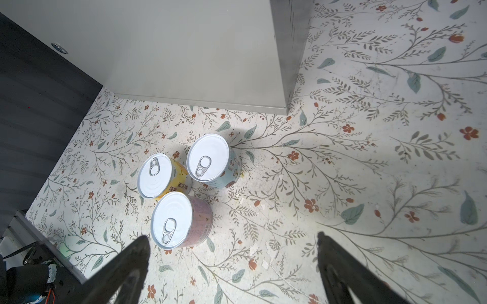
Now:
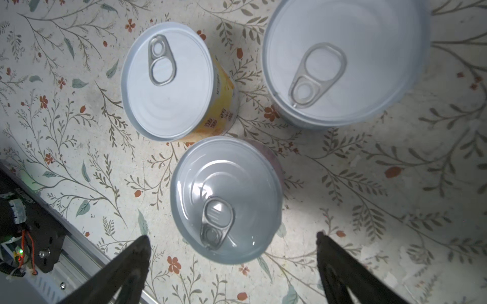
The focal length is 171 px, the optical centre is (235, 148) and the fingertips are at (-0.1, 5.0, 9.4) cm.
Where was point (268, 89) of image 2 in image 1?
[189, 172]
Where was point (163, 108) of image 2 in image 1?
[153, 184]
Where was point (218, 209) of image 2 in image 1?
[169, 224]
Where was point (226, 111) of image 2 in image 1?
[182, 184]
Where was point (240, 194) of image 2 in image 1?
[178, 214]
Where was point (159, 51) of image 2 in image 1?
[154, 163]
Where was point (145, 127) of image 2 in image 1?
[145, 194]
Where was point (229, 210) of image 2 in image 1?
[174, 222]
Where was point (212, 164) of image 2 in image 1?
[169, 204]
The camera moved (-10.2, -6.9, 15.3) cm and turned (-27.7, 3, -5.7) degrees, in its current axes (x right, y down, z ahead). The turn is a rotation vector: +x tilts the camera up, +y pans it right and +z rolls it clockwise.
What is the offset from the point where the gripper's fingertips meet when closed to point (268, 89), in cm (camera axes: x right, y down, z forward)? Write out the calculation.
Match in image 1: (189, 172)
Lens distortion: small
Corrected for the turn = (189, 172) rotated by (27.7, -3, 5.7) degrees = (178, 81)
Shift in x = 178 - 268 = -90 px
Pixels from centre = 178 - 235 = -57 px
Depth = (focal length · move right - pixels from centre · move ahead) / shift = (171 · (-10.2) - (-57) · 15.3) / (-90) = (-1744.2 - (-872.1)) / (-90) = -872.1 / (-90) = 9.7 cm
Right of the camera ≈ 1.9 cm
Down from the camera ≈ -3.1 cm
Offset = (right, down, depth) - fingertips = (1.9, -3.1, 9.7) - (-0.1, 5.0, 9.4) = (2.0, -8.1, 0.3) cm
Between the fingers? no
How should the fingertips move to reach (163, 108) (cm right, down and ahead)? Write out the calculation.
Match in image 1: (153, 184)
Lens distortion: small
Corrected for the turn = (153, 184) rotated by (27.7, -3, 5.7) degrees = (140, 90)
Shift in x = 140 - 163 = -23 px
Pixels from centre = 140 - 235 = -95 px
Depth = (focal length · move right - pixels from centre · move ahead) / shift = (171 · (-10.2) - (-95) · 15.3) / (-23) = (-1744.2 - (-1453.5)) / (-23) = -290.7 / (-23) = 12.6 cm
Right of the camera = (x - centre x) · depth / focal length = (163 - 235) · 12.6 / 171 = -5.3 cm
Down from the camera = (y - centre y) · depth / focal length = (108 - 148) · 12.6 / 171 = -2.9 cm
Offset = (right, down, depth) - fingertips = (-5.3, -2.9, 12.6) - (-0.1, 5.0, 9.4) = (-5.2, -7.9, 3.2) cm
Between the fingers? no
